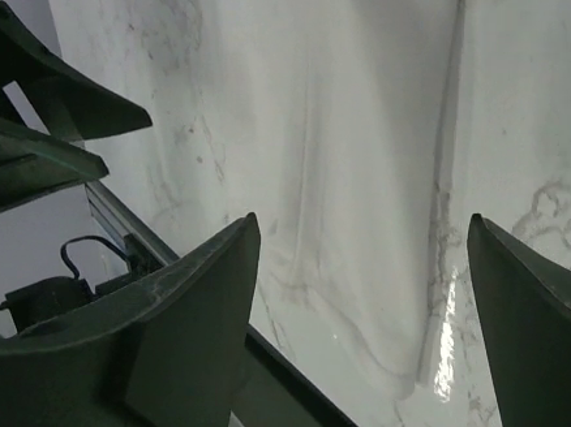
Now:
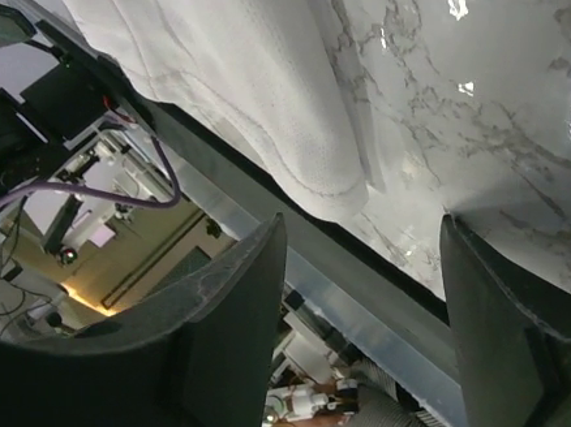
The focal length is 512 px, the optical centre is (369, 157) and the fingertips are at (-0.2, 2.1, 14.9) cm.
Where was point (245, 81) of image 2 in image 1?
[372, 292]
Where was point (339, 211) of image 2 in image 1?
[390, 390]
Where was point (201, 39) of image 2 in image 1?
[335, 264]
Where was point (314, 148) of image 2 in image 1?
[402, 337]
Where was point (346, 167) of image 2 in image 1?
[413, 358]
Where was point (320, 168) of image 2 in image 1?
[399, 351]
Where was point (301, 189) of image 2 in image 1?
[375, 365]
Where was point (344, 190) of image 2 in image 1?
[403, 374]
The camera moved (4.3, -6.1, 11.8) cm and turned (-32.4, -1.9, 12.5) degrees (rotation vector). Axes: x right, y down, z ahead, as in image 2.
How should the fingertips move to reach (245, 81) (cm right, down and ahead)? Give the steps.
Match in image 1: (372, 292)
Lens distortion: small
Without the rotation = (372, 292) rotated by (32.4, 1.9, -12.5) degrees = (386, -9)
Shift in x = 386 - 245 = 141 px
Pixels from centre = 386 - 369 = 17 px
Depth = (focal length * move right - pixels from centre * move ahead) / shift = (512 * 4.3 - 17 * 11.8) / 141 = (2201.6 - 200.6) / 141 = 2001 / 141 = 14.2 cm
Right of the camera = (x - centre x) * depth / focal length = (245 - 369) * 14.2 / 512 = -3.4 cm
Down from the camera = (y - centre y) * depth / focal length = (81 - 157) * 14.2 / 512 = -2.1 cm
Offset = (right, down, depth) - fingertips = (-3.4, -2.1, 14.2) - (-0.2, 2.1, 14.9) = (-3.2, -4.2, -0.7) cm
Between the fingers? no
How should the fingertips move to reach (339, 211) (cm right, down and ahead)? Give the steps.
Match in image 1: (390, 390)
Lens distortion: small
Without the rotation = (390, 390) rotated by (32.4, 1.9, -12.5) degrees = (421, 77)
Shift in y = 77 - 211 = -134 px
Pixels from centre = 77 - 157 = -80 px
Depth = (focal length * move down - pixels from centre * move ahead) / shift = (512 * (-6.1) - (-80) * 11.8) / (-134) = (-3123.2 - (-944)) / (-134) = -2179.2 / (-134) = 16.3 cm
Right of the camera = (x - centre x) * depth / focal length = (339 - 369) * 16.3 / 512 = -1.0 cm
Down from the camera = (y - centre y) * depth / focal length = (211 - 157) * 16.3 / 512 = 1.7 cm
Offset = (right, down, depth) - fingertips = (-1.0, 1.7, 16.3) - (-0.2, 2.1, 14.9) = (-0.8, -0.4, 1.4) cm
Between the fingers? maybe
